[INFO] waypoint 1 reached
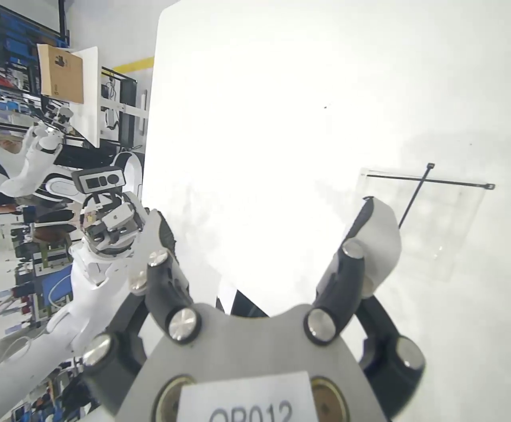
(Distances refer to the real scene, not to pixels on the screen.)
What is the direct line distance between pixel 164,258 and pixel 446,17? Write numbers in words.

Thirty-three centimetres.

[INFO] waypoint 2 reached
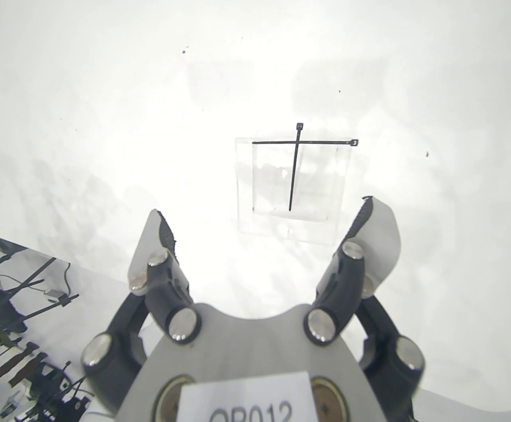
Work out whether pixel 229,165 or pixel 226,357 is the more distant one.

Pixel 229,165.

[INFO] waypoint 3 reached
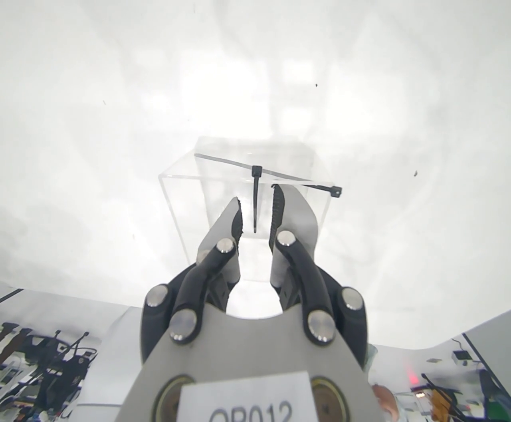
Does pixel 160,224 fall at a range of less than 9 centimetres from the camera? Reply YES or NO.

NO.

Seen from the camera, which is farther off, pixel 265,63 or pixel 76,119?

Pixel 76,119.

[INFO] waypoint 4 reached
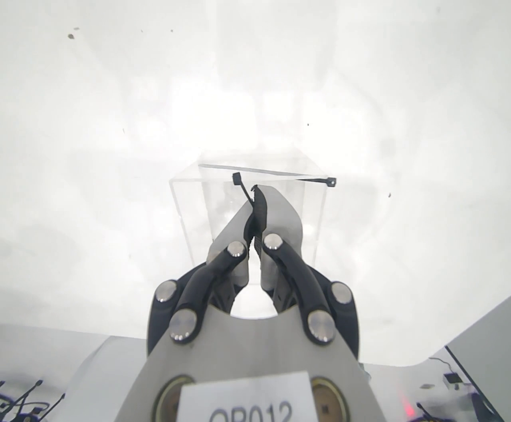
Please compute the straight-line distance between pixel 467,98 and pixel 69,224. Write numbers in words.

Thirty-four centimetres.

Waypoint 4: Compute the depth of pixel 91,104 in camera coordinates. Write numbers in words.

Twelve centimetres.

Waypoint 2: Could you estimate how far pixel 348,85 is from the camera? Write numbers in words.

Fifteen centimetres.

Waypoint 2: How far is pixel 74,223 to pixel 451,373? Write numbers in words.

Sixty-one centimetres.

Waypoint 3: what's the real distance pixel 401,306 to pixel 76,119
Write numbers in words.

Thirty-seven centimetres.

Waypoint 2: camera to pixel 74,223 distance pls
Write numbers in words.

Thirty-two centimetres.

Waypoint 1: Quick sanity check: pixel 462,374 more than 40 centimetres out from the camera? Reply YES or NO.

NO.

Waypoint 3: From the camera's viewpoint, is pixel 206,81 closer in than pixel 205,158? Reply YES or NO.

YES.

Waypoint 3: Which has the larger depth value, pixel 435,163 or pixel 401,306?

Pixel 401,306.

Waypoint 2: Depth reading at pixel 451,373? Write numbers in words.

Twenty-two centimetres.

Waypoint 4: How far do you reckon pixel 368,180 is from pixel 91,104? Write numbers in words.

Twenty-one centimetres.

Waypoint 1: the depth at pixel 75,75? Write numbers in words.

One hundred eighteen centimetres.

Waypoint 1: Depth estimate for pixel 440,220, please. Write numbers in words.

Nineteen centimetres.

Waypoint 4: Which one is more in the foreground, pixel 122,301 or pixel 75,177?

Pixel 75,177.

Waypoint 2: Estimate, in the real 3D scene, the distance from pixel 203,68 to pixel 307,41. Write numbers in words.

Ten centimetres.

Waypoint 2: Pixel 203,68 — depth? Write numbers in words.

Eighteen centimetres.

